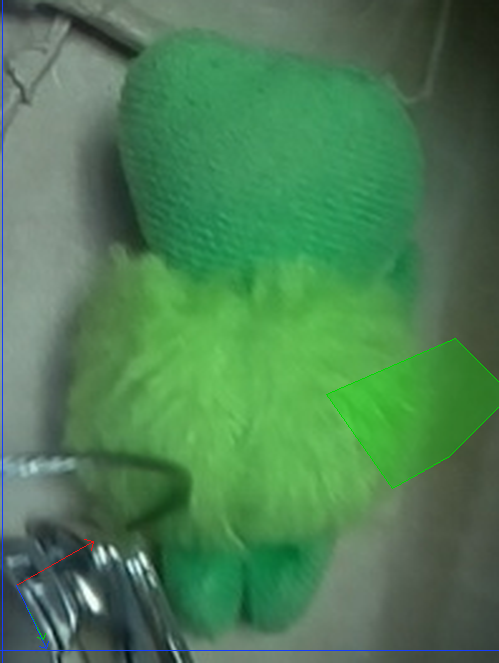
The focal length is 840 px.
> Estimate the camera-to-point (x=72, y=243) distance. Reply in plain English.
I'd say 11.8cm.
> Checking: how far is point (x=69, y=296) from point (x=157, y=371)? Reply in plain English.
Estimated: 3.2cm.
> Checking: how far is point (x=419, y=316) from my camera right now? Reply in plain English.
12.7cm or so.
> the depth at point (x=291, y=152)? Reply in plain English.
Maybe 9.2cm.
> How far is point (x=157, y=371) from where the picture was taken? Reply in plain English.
9.1cm, roughly.
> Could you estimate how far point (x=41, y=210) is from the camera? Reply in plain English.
About 11.7cm from the camera.
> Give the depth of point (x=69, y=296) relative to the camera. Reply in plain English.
Roughly 11.8cm from the viewpoint.
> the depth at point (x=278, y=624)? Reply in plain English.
Roughly 10.9cm.
